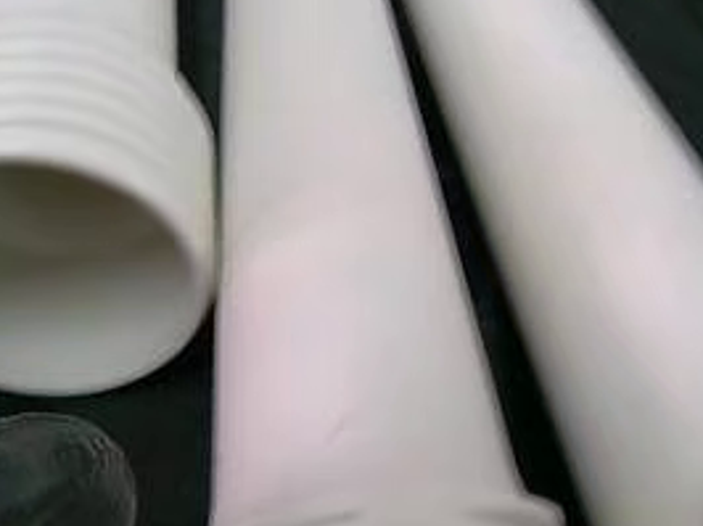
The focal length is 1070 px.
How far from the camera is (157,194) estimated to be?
150mm

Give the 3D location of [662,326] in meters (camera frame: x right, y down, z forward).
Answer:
(0.039, 0.008, 0.135)

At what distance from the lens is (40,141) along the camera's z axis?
147 millimetres

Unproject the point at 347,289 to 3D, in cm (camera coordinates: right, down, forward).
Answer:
(-0.1, 0.4, 13.8)

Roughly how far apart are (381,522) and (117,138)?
0.250 ft

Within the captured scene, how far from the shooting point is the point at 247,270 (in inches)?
5.79

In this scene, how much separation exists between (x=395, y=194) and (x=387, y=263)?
0.053 feet

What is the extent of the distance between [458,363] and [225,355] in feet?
0.10

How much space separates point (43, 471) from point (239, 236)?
0.07 metres

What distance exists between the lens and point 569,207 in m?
0.16

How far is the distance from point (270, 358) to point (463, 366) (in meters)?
0.02

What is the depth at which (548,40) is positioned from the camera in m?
0.19

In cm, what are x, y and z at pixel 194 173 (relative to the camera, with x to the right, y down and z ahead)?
(-2.4, -1.3, 16.4)

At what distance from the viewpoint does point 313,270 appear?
0.14 metres

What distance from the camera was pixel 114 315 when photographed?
6.58 inches

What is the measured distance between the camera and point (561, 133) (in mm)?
170

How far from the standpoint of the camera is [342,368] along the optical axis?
12.6cm
